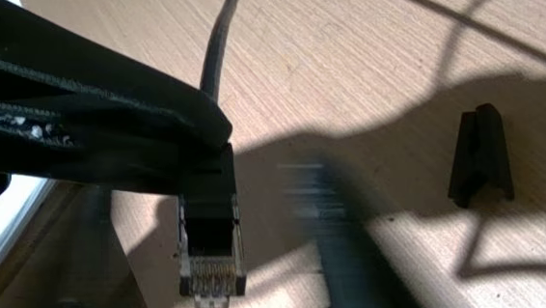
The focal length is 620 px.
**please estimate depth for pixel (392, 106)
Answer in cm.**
approx. 45.5 cm

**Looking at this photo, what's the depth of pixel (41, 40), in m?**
approx. 0.147 m

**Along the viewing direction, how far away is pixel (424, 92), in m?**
approx. 0.442 m

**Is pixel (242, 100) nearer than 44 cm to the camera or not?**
no

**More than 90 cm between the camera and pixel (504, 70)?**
no

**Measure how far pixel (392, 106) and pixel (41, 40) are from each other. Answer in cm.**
approx. 33.6 cm

